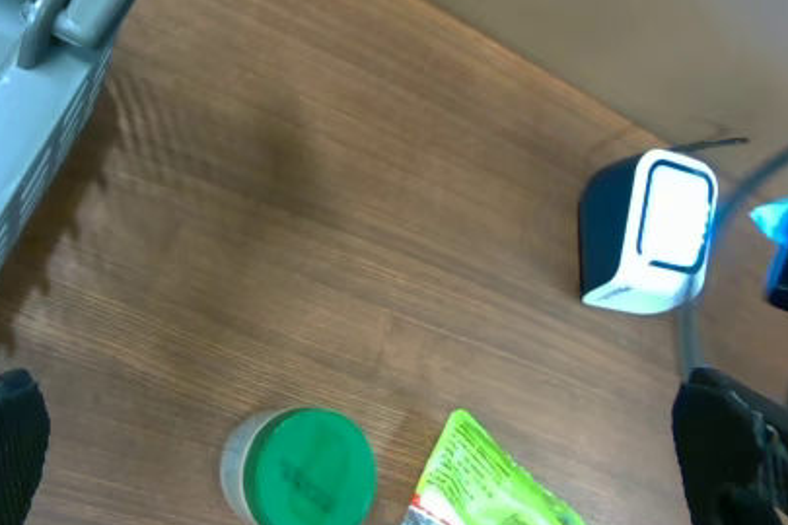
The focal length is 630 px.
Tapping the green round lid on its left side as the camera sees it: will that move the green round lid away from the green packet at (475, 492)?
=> no
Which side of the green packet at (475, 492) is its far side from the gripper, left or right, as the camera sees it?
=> right
